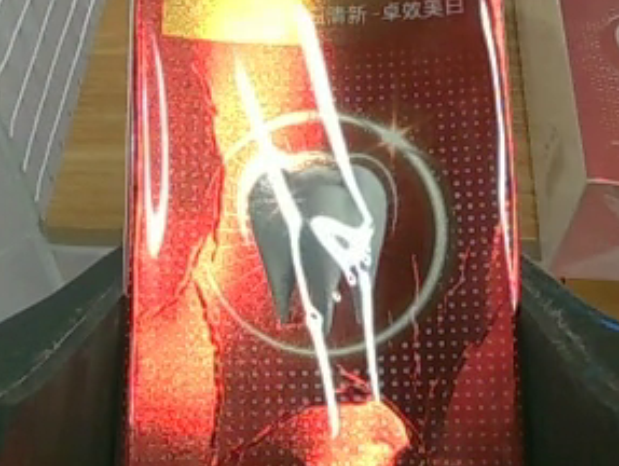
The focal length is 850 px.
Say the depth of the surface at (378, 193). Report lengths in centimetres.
about 11.5 cm
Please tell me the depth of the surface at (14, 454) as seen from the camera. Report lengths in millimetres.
about 79 mm
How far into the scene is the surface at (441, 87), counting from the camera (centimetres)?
about 11.8 cm
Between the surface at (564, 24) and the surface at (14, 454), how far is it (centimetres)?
about 18.6 cm
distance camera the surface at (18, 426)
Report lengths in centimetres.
about 8.0 cm
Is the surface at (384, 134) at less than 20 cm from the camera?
yes
